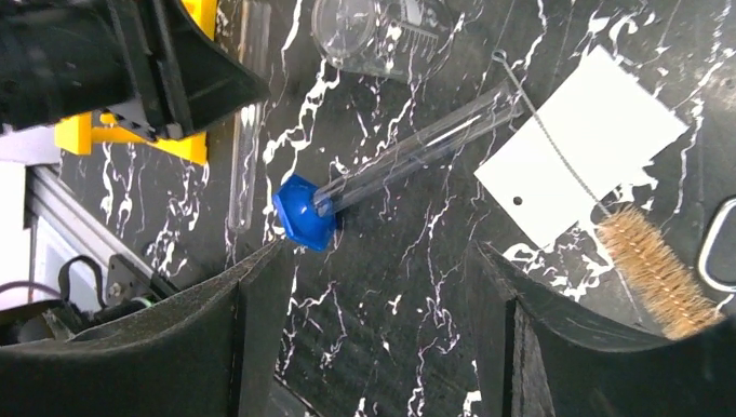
In this photo, of the point at <72, 156> and the point at <577, 280>, the more distant one is the point at <72, 156>.
The distance from the camera to the point at <370, 372> comes out to 35.7cm.
The distance from the camera to the point at <478, 243> comes out to 28.9cm.
In this image, the depth of the point at <93, 3> is roughly 23.9cm.
The z-distance from the camera to the point at <510, 187> is 26.8cm.
The estimated depth of the point at <447, 41> from the camera is 28.3cm.
The point at <478, 243> and the point at <72, 156> are 53.8cm apart.
